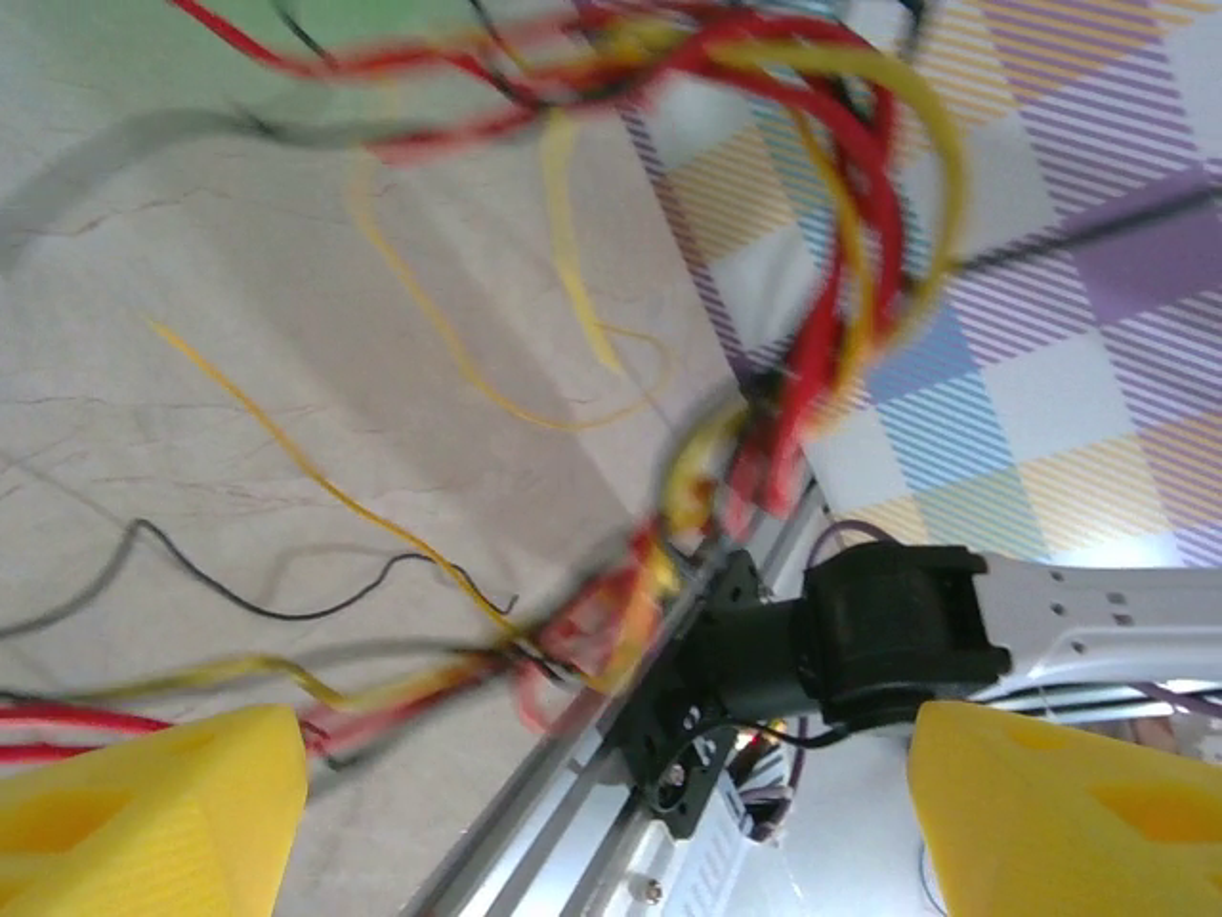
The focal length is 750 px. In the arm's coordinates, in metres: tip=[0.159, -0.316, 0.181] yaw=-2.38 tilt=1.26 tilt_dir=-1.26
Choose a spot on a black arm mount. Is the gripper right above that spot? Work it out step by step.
Black arm mount: at (881, 639)
Spot straight below the gripper: (47, 839)
Offset right in the image ≈ 0.262 m
Offset up in the image ≈ 0.094 m
Image right, in the arm's axes = (cos(yaw), sin(yaw)) = (cos(-2.38), sin(-2.38)) = (-0.724, -0.690)
Image up, in the arm's axes = (-sin(yaw), cos(yaw)) = (0.690, -0.724)
Move = offset right · image right + offset up · image up = 0.262 · (-0.724, -0.690) + 0.094 · (0.690, -0.724) = (-0.125, -0.249) m
Target = tip + move = (0.159, -0.316) + (-0.125, -0.249) = (0.034, -0.565) m
Distance to move = √((-0.125)² + (-0.249)²) = 0.279 m
Lined up (within 0.02 m)? 0.279 ≥ 0.02, so no
